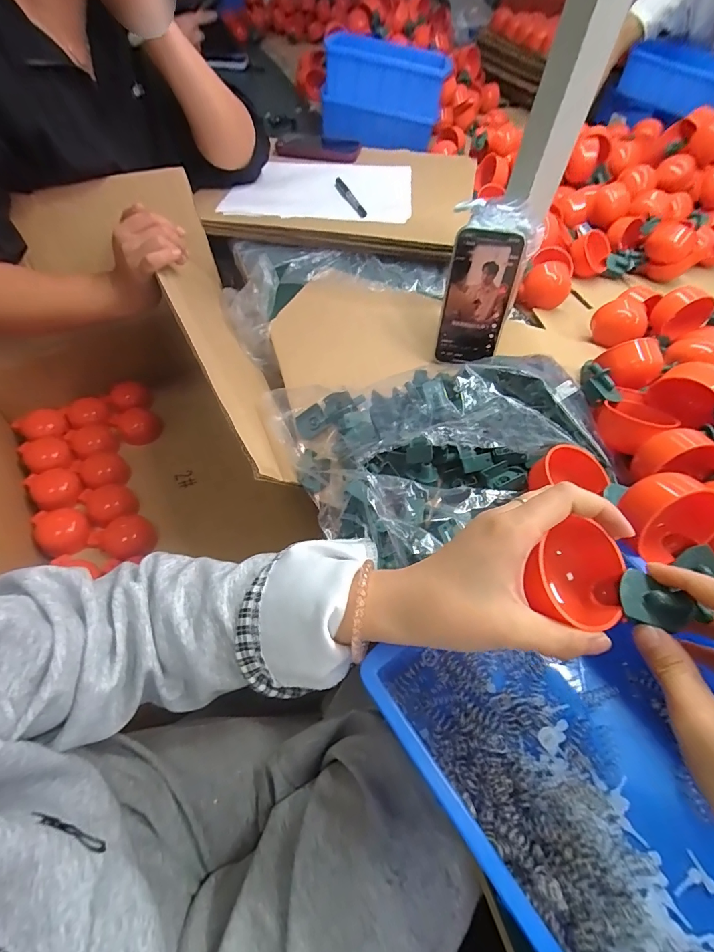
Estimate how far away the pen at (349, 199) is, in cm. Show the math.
Edges: (335, 178), (365, 218)
Real size across the view ≈ 8.3 cm
Apparent size = √((365 − 335)² + (218 − 178)²) = 50 px
Focal length ≈ 420 px
Depth = focal length × real size / apparent size = 420 × 8.3 / 50 = 69.7 cm
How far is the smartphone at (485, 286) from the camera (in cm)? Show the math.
Edges: (492, 230), (466, 362)
Real size across the view ≈ 15.3 cm
Apparent size = √((492 − 466)² + (362 − 230)²) = 135 px
Depth = focal length × real size / apparent size = 420 × 15.3 / 135 = 47.6 cm
